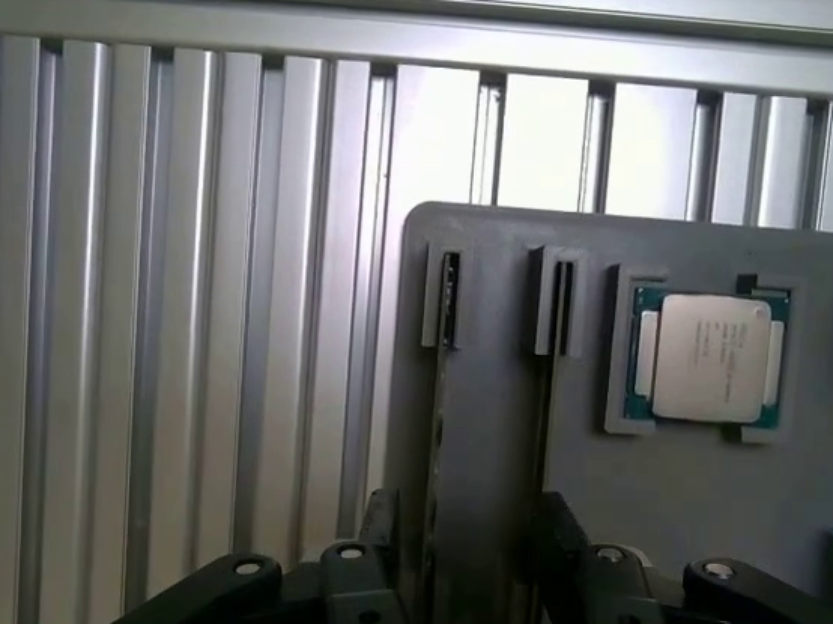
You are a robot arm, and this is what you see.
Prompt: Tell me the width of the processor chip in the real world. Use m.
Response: approximately 0.038 metres

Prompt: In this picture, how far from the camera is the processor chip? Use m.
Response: approximately 0.197 metres

